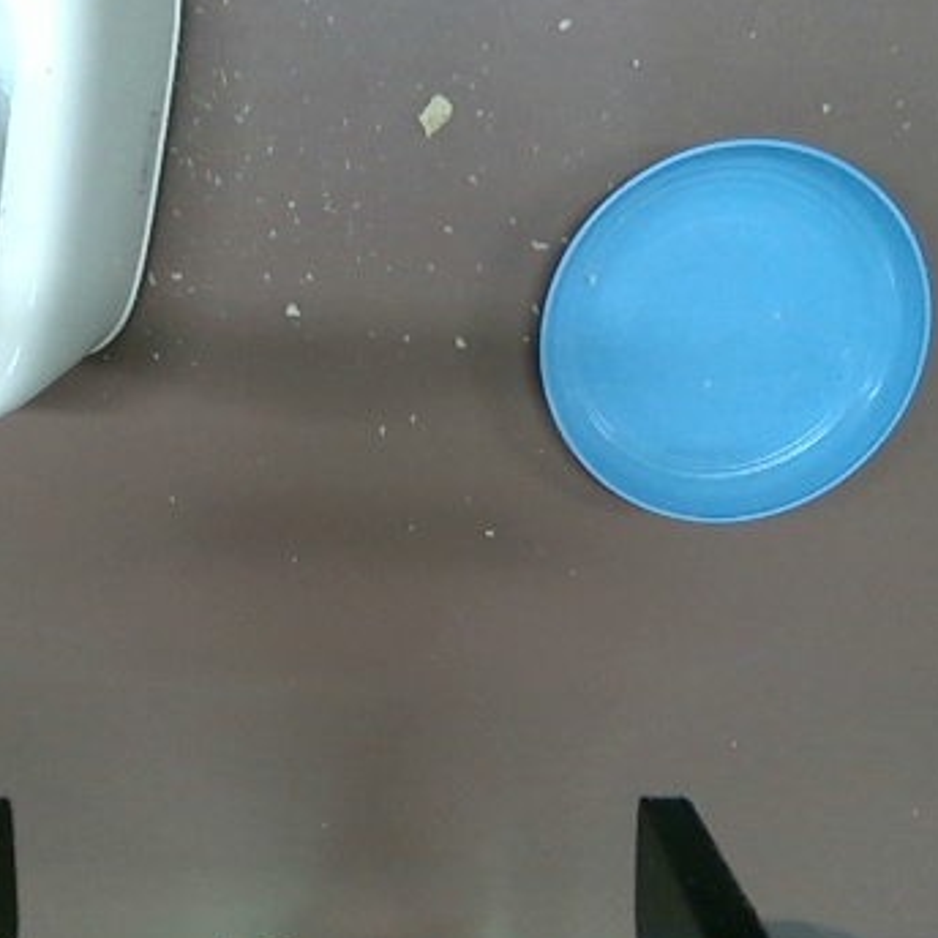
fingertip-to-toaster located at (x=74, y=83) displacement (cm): left by 10.3, up by 16.2, forward by 21.9
